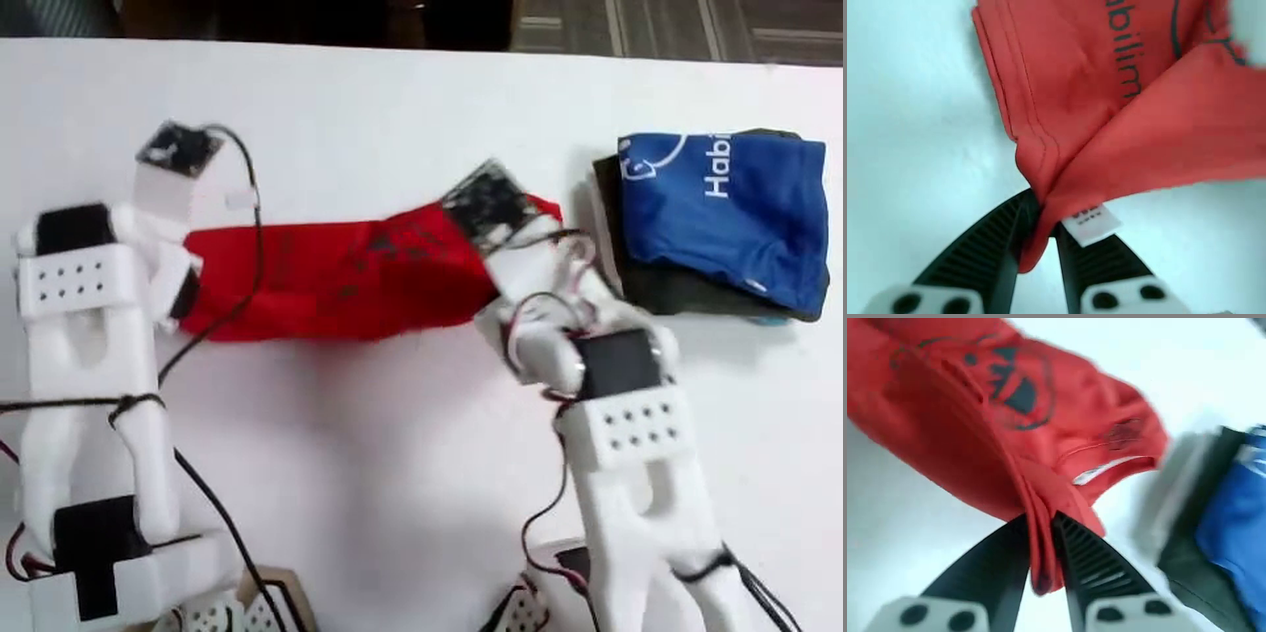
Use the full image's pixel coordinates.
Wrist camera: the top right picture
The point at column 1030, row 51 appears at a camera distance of 18.7 cm.
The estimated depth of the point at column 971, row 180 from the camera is 23.9 cm.
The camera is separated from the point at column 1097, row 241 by 10.0 cm.
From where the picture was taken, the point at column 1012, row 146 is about 22.8 cm away.
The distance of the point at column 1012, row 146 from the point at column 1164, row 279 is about 16.3 cm.
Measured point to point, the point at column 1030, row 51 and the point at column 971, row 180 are 11.3 cm apart.
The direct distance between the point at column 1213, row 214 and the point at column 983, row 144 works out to 18.3 cm.
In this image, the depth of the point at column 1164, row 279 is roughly 24.1 cm.
